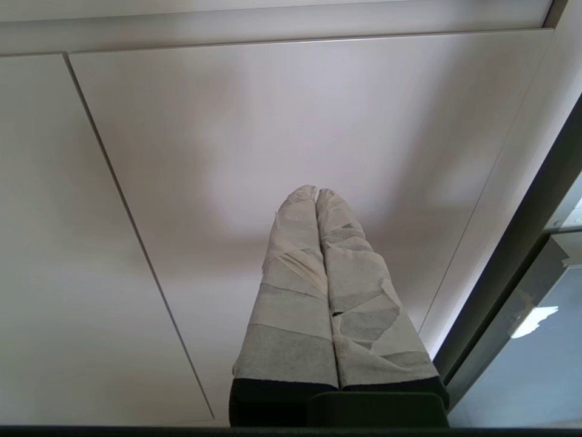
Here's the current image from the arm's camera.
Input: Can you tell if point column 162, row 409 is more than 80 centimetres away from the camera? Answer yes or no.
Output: Yes
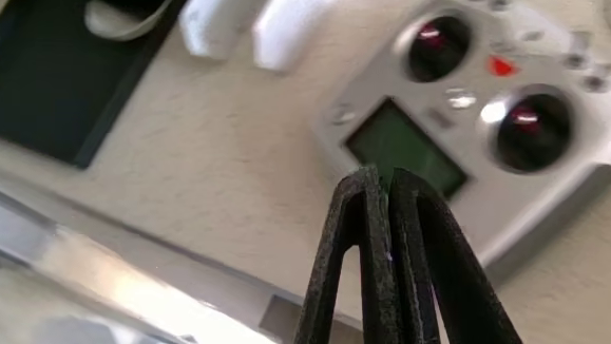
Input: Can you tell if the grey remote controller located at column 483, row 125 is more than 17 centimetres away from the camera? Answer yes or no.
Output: Yes
